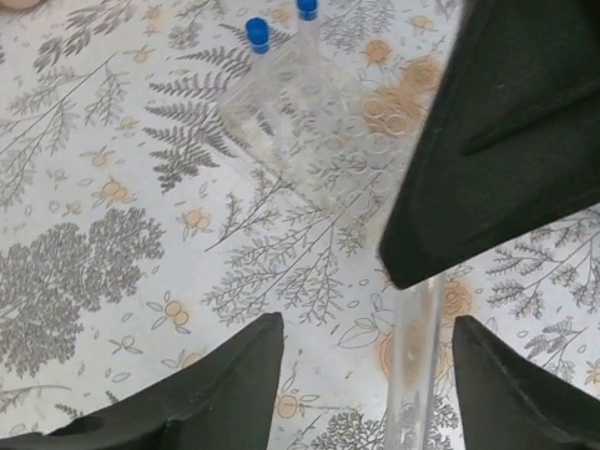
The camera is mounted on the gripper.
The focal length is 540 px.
Can you see if the floral-print table cover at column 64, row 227 is left of the fingertips?
yep
Question for the scene: gripper goes 9 cm ahead in its facing direction — is the floral-print table cover still beyond it?
yep
